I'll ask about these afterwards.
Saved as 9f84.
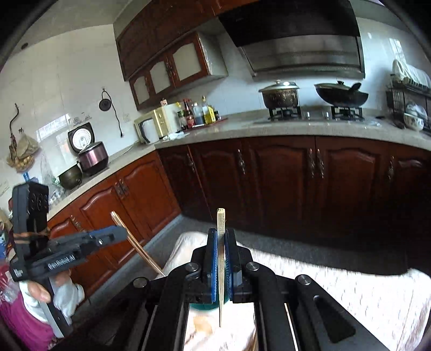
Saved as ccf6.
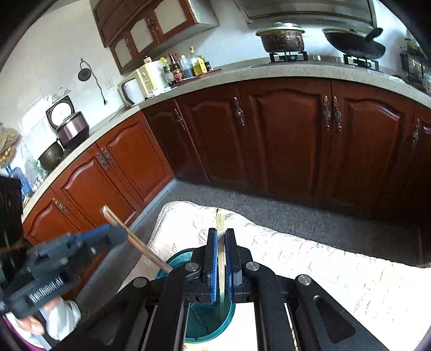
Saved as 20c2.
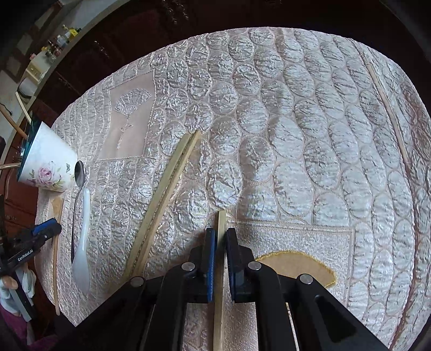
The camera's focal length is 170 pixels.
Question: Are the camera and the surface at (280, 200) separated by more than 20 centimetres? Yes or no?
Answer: no

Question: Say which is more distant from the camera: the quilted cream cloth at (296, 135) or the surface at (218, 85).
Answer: the surface at (218, 85)

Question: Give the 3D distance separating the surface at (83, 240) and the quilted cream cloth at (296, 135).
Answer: 28 centimetres

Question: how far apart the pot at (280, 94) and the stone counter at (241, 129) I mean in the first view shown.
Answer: 31 centimetres

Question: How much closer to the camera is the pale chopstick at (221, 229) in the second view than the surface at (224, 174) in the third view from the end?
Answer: 96 centimetres

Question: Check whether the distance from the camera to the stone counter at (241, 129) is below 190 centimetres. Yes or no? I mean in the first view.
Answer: yes

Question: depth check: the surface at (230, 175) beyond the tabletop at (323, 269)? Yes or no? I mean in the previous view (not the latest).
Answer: yes

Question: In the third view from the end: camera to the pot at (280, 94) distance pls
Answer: 76 centimetres

